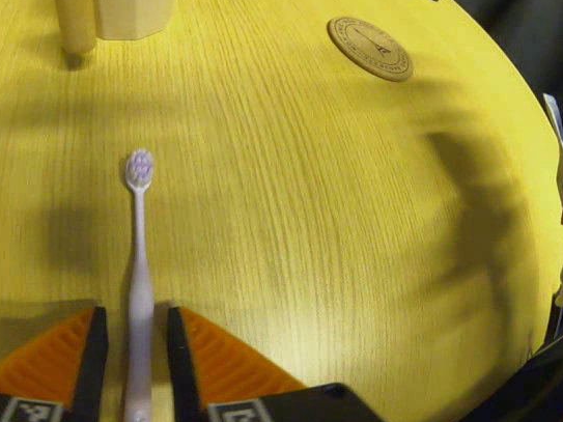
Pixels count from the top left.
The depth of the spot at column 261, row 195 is 7 in.
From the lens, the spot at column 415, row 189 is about 9 in away.
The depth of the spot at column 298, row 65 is 9 in.
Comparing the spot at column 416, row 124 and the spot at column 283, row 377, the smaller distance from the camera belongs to the spot at column 283, row 377.
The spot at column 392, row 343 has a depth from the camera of 7 in.
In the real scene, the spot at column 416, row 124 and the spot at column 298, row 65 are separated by 5 in, point to point.
